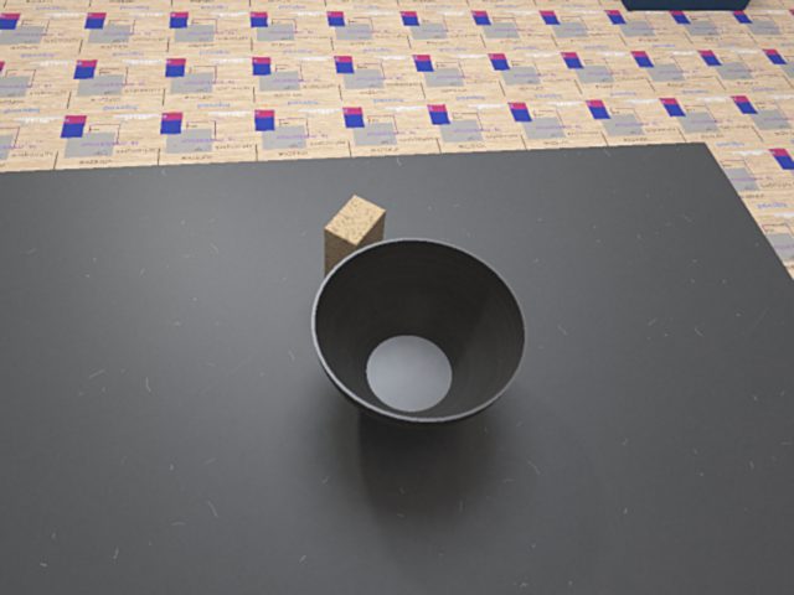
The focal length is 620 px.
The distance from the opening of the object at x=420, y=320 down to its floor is 77 millimetres.
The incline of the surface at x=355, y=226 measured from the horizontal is 0°.
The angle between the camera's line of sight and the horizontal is 55°.
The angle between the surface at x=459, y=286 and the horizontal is 65°.
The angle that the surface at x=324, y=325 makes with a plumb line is 20°.
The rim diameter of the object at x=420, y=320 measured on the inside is 151 millimetres.
